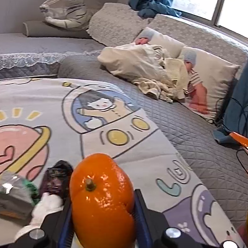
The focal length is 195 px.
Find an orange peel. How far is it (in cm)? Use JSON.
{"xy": [102, 213], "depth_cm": 9.0}
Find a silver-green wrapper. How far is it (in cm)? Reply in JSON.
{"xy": [15, 191], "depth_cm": 20.6}
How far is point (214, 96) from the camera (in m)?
0.90
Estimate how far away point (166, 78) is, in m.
0.98
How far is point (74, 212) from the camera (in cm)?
9.7
